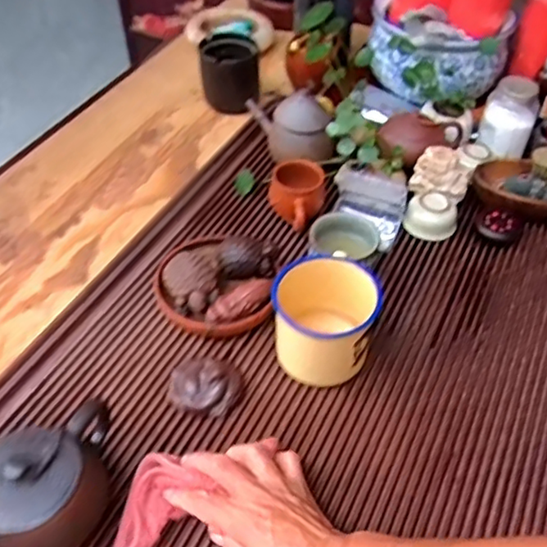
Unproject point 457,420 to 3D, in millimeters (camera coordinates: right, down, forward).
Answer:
(172, 138, 557)

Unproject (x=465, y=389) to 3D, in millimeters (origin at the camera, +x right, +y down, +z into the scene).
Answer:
(189, 114, 584)

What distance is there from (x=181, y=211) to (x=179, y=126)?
0.821 feet

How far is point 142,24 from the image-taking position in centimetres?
209.4

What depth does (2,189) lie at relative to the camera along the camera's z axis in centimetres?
85.6

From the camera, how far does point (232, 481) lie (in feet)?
1.51

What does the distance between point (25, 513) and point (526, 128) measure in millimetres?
742

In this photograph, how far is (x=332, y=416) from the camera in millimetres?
562

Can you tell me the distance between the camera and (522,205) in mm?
720

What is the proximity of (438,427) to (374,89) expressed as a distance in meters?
0.61

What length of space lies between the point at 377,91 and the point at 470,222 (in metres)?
0.34

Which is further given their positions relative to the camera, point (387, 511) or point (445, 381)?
point (445, 381)

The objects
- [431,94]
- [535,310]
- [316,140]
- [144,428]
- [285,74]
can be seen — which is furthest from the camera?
[285,74]

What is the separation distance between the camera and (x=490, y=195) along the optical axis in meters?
0.73

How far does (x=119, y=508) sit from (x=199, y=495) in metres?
0.08

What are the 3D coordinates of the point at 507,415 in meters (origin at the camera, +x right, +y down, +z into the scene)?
(0.222, 0.135, 0.561)

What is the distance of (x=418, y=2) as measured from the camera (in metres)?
1.01

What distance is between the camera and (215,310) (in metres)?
0.61

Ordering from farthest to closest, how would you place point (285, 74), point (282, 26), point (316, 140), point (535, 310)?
point (282, 26) → point (285, 74) → point (316, 140) → point (535, 310)

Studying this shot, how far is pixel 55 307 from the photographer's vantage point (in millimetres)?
702

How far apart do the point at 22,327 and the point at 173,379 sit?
0.21 meters

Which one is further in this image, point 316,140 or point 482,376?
point 316,140

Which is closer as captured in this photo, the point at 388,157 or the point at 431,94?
the point at 388,157
